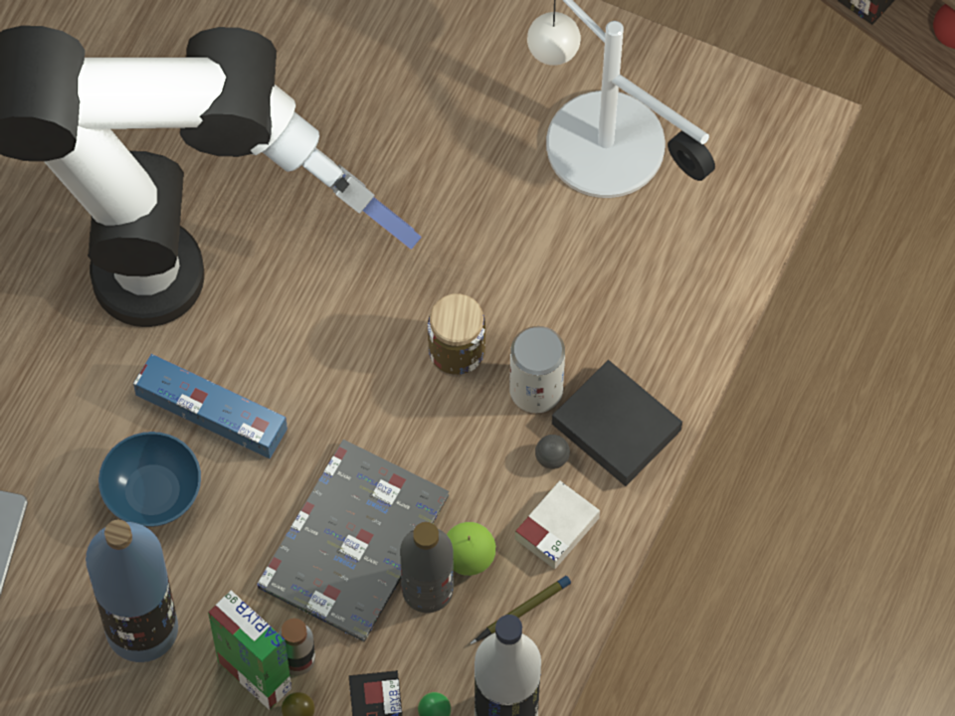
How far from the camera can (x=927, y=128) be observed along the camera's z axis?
5114 millimetres

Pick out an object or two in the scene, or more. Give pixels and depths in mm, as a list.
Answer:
- book (351, 540): 4142 mm
- box (210, 406): 4189 mm

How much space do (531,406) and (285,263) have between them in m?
0.374

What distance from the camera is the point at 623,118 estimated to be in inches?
172.63

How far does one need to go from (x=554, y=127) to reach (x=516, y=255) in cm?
18.3

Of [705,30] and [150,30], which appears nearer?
[150,30]

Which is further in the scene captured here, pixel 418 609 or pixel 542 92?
pixel 542 92

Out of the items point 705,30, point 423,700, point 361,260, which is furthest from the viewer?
point 705,30

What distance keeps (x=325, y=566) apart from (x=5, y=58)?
0.742 metres

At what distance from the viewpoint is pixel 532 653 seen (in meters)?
3.874

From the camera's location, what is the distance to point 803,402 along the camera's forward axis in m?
4.926

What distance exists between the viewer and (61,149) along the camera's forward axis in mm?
3873

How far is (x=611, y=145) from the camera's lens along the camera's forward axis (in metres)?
4.365

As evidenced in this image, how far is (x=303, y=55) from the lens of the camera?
14.562 ft

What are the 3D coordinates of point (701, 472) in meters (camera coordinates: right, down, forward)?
(0.321, 0.164, 4.879)

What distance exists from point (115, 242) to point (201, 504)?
0.345 metres

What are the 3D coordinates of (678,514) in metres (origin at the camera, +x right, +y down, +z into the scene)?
(0.287, 0.223, 4.852)

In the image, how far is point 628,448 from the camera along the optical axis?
417.5 cm
